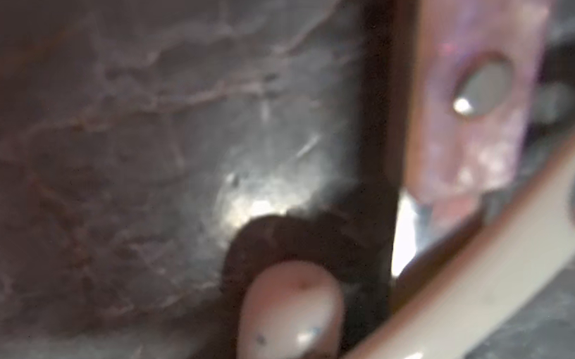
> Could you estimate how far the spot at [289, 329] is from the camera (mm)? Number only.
70
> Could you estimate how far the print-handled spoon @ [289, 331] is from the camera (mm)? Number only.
70
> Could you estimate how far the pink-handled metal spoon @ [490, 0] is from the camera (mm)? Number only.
57
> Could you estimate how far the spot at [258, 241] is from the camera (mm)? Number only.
75
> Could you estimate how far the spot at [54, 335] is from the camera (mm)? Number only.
70
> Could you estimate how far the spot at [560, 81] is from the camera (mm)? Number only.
79
